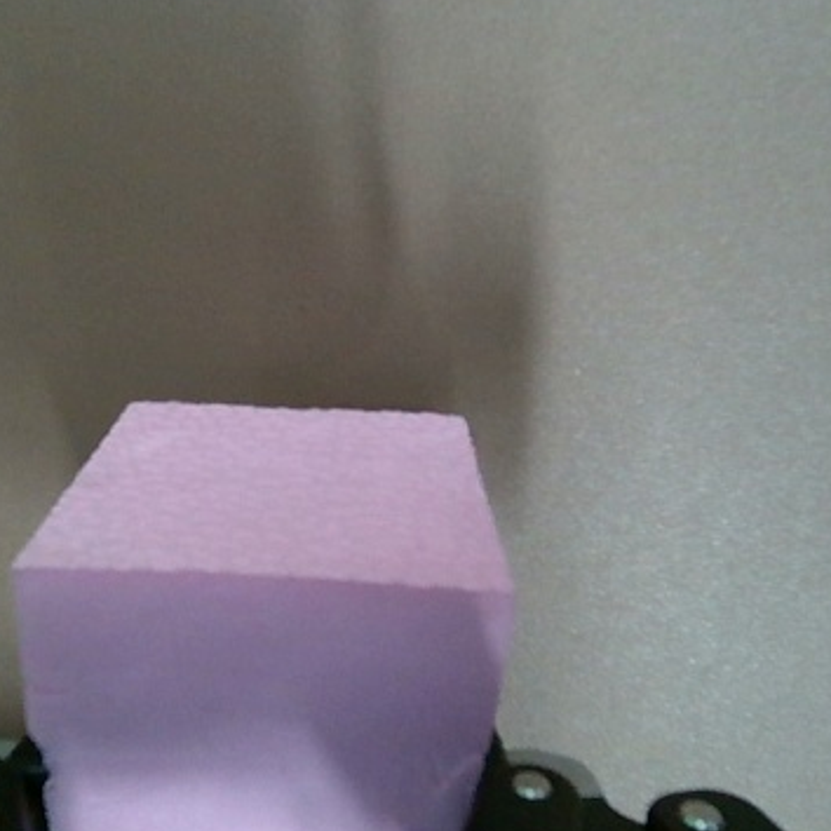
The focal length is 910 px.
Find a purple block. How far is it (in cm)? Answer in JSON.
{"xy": [266, 599], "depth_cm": 10.3}
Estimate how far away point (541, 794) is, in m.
0.113
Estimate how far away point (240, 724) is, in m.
0.109
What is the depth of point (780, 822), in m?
0.188
